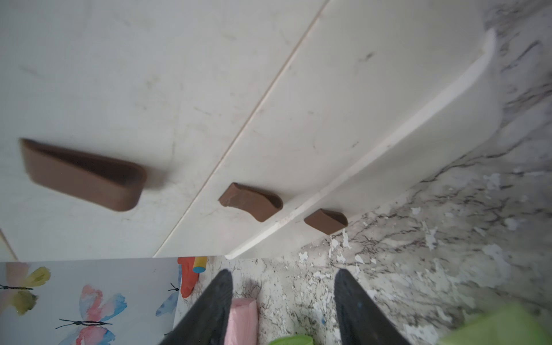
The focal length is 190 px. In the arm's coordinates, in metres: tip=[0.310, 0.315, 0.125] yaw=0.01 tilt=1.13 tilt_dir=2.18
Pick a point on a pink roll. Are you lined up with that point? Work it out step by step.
Pink roll: at (240, 329)
Spot straight below the gripper: (384, 271)
Gap right in the picture ≈ -0.178 m
Gap up in the picture ≈ -0.072 m
Picture right, in the arm's axes = (cos(yaw), sin(yaw)) = (cos(0.01), sin(0.01)) = (1.000, 0.010)
Picture up, in the arm's axes = (-sin(yaw), cos(yaw)) = (-0.010, 1.000)
Move = gap right * picture right + gap up * picture up = -0.178 * (1.000, 0.010) + (-0.072) * (-0.010, 1.000) = (-0.177, -0.074) m
Target = tip + move = (0.310, 0.315) + (-0.177, -0.074) = (0.133, 0.241) m
Length of the move = sqrt((-0.177)^2 + (-0.074)^2) = 0.192 m
Lined up (within 0.02 m)? 0.192 >= 0.02, so no
